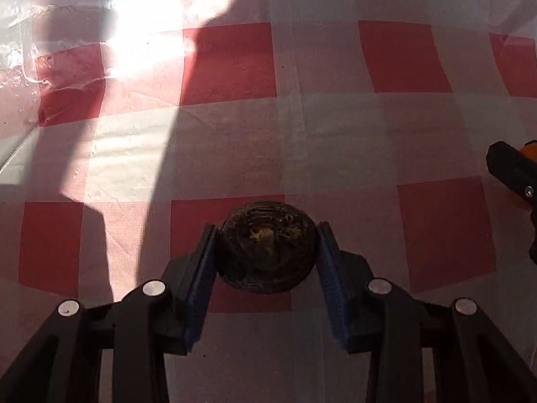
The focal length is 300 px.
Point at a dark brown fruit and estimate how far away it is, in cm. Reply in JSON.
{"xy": [270, 239], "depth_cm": 10.3}
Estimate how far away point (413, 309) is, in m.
0.07
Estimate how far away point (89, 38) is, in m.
0.16
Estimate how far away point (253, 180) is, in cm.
13.1
